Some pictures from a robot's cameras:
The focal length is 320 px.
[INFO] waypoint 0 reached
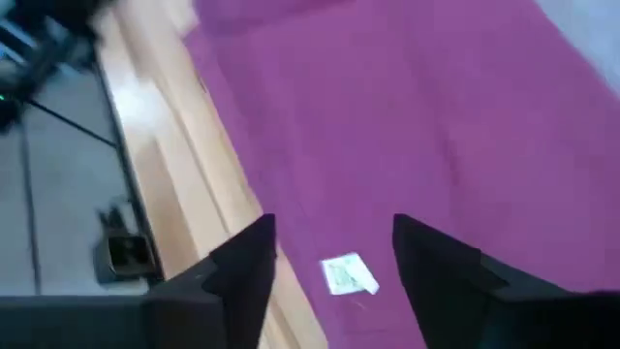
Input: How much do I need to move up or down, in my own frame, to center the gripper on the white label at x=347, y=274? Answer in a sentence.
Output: The vertical component of the white label at x=347, y=274's offset from the gripper axis, in the wrist image, is 3.8 inches down.
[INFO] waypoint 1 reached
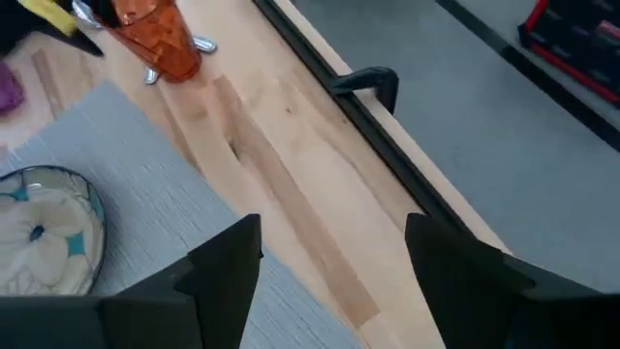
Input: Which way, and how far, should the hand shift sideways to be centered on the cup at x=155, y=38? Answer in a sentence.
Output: Seen from the wrist camera, the cup at x=155, y=38 is offset from the fingertips by 7.5 inches left.
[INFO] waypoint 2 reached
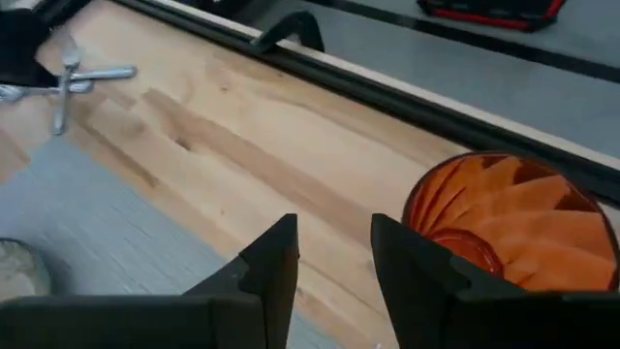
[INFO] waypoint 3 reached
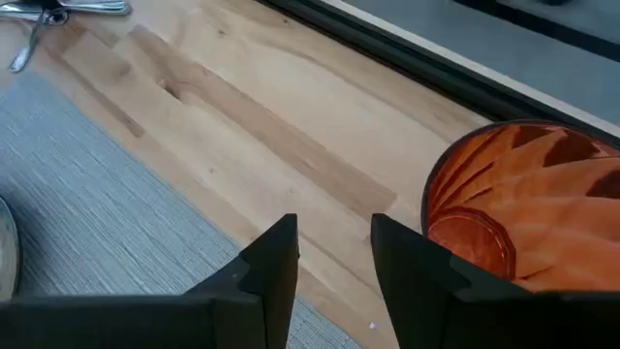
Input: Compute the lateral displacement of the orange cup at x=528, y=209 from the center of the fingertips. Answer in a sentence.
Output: Laterally, the orange cup at x=528, y=209 lies away from the gripper tips by 4.8 inches right.
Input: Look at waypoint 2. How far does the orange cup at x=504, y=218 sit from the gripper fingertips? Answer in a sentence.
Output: The orange cup at x=504, y=218 lies roughly 6.2 inches from the fingertips.
